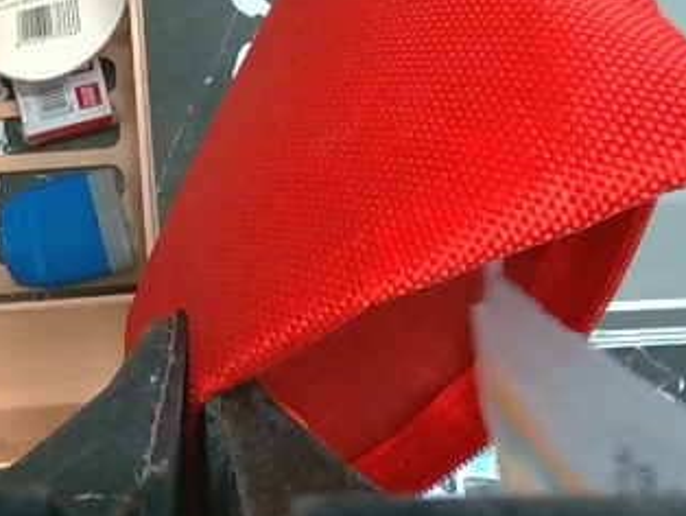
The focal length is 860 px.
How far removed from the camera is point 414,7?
0.393 feet

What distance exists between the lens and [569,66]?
102 mm

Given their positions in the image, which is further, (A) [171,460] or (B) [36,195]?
(B) [36,195]

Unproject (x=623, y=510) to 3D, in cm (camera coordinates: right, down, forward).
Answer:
(1.1, 1.0, 3.6)

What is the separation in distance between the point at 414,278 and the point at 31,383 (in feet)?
0.965

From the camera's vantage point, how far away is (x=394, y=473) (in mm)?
157

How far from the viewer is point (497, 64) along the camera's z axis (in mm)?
107

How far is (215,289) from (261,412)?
3.0 centimetres

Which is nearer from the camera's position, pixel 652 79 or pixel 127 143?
pixel 652 79

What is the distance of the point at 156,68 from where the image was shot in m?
0.371

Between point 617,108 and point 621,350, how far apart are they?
13.03 inches

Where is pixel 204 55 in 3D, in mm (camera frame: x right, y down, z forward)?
(-62, -90, 376)

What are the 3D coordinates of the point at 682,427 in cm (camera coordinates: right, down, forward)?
(3.8, 1.9, 10.5)

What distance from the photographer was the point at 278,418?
0.332ft

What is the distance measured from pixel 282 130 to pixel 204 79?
25.7 cm

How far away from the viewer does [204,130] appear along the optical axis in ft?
1.230

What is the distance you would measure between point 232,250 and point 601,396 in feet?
0.177

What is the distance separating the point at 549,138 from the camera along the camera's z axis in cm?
9.9

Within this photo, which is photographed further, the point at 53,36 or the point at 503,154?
the point at 53,36

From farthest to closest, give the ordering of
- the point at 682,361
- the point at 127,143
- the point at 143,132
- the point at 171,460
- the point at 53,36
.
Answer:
the point at 682,361 → the point at 127,143 → the point at 53,36 → the point at 143,132 → the point at 171,460

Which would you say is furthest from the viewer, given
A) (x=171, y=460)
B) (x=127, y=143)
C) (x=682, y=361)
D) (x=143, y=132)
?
(x=682, y=361)

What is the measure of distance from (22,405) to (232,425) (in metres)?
0.288

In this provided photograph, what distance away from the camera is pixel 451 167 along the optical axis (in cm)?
10.4
